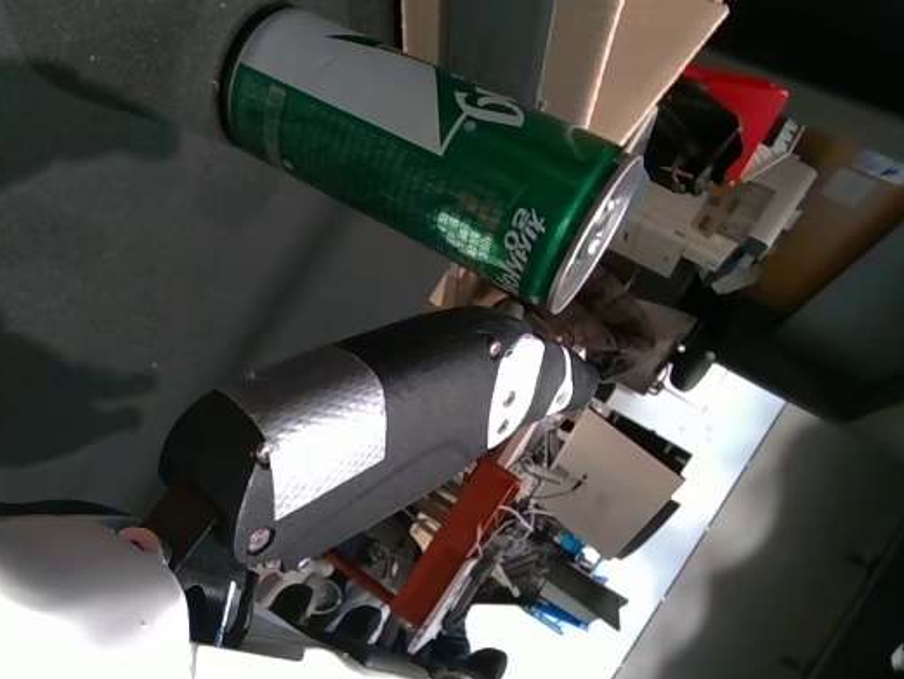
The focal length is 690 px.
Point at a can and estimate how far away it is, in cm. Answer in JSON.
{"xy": [519, 195], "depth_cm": 18.3}
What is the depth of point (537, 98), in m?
0.262
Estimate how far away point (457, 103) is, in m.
0.192
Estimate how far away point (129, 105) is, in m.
0.196
